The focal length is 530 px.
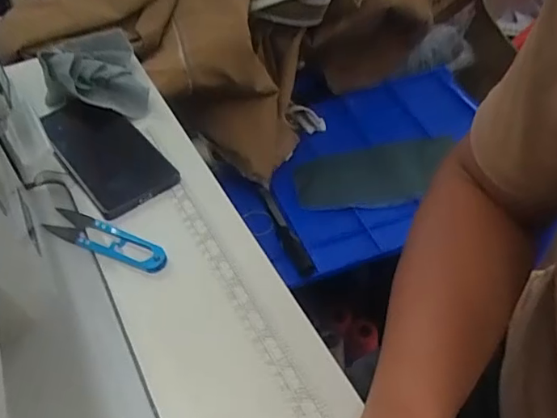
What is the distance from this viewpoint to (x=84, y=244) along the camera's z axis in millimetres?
438

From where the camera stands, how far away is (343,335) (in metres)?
1.072

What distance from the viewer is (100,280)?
41.9 centimetres

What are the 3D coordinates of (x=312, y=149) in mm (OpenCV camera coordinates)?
(57, -99, 893)

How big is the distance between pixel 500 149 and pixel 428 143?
1.854 ft

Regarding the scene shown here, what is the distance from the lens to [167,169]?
0.488m

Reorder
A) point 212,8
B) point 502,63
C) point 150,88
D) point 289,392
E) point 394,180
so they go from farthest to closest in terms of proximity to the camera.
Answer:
point 502,63, point 394,180, point 212,8, point 150,88, point 289,392

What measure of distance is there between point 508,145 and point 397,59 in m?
0.773

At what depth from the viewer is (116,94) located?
55.0 centimetres

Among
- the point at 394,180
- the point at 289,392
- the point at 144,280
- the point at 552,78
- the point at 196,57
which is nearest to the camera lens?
the point at 552,78

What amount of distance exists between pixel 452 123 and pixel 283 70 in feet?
1.415

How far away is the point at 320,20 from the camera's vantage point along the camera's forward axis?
77.4 cm

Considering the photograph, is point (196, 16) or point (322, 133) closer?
point (196, 16)

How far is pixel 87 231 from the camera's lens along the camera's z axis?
449mm

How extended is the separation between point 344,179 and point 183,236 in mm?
473

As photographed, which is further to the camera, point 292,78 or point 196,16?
point 292,78

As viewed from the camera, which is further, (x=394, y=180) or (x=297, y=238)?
(x=394, y=180)

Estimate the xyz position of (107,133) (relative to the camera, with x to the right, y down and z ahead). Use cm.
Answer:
(-16.5, -7.3, 51.4)

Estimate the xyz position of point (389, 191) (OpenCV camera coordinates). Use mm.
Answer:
(188, -30, 906)

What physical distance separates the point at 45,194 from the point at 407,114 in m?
0.740

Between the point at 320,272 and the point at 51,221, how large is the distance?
371 millimetres

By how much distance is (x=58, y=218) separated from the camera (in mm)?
458

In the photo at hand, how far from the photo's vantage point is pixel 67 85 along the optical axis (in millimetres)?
518
